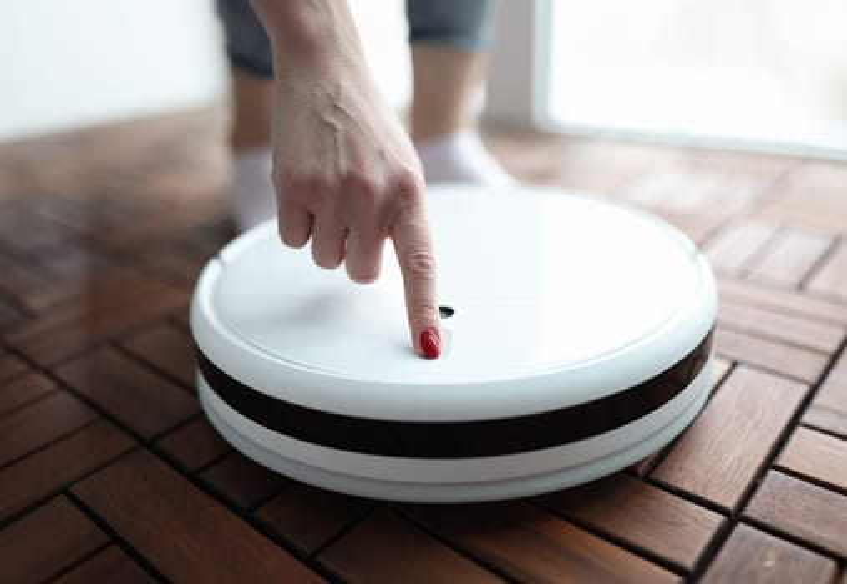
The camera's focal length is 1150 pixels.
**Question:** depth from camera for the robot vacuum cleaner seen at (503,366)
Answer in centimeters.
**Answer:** 72.9

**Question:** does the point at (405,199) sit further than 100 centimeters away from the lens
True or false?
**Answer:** False.

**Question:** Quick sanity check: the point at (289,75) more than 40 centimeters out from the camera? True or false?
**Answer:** True.

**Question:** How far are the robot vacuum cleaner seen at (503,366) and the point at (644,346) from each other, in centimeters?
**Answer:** 9.4

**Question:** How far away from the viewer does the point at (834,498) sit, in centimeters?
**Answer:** 74.7

